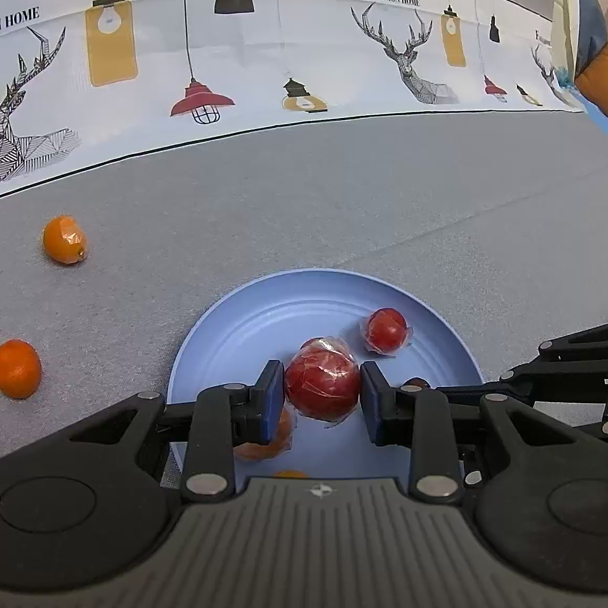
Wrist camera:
Which sits closer to the camera, the light blue plate at <272, 314> or the orange at <15, 364>, in this frame? Reply in plain English. The orange is closer to the camera.
How wide does the hand have to open to take the red fruit at <387, 331> (centimetres)? Reply in plain English. Around 3.1 cm, I'd say.
